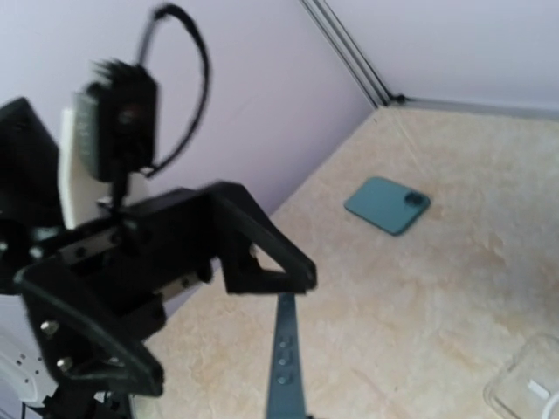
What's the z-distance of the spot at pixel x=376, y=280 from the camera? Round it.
about 54 centimeters
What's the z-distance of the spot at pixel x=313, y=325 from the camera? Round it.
about 55 centimeters
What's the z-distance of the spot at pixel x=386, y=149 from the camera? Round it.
about 74 centimeters
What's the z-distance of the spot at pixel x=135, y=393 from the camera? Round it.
about 17 centimeters
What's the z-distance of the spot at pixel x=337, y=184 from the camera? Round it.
about 77 centimeters
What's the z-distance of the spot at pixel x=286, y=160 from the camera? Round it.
about 89 centimeters
